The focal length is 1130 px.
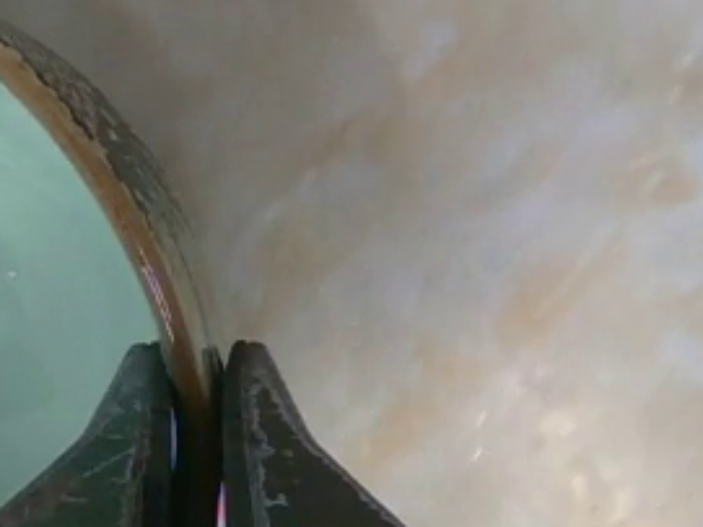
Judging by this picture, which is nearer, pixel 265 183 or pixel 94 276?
pixel 94 276

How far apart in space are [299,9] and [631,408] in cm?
8.4

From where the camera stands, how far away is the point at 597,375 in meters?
0.19

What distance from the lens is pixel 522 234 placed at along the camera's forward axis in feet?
0.60

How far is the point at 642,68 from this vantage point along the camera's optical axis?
173mm

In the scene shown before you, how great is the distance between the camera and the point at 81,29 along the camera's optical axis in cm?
19.0

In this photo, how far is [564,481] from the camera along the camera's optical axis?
195 millimetres

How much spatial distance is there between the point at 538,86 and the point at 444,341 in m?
0.04

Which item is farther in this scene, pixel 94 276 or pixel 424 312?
pixel 424 312

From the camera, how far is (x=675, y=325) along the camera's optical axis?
183mm

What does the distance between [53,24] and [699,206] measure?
11.1 cm

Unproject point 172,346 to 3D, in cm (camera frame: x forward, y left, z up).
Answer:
(12.9, 2.1, -1.0)

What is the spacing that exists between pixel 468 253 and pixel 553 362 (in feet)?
0.07

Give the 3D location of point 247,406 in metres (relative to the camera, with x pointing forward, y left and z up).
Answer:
(0.116, 0.011, -0.015)

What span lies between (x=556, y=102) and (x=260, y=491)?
10.1cm

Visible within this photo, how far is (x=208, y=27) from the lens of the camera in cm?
18.5

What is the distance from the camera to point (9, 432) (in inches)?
6.82

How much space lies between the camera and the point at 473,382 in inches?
7.62

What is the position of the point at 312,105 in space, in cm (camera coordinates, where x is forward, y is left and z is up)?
(18.5, 0.7, 2.6)

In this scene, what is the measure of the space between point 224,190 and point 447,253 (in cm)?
4.0
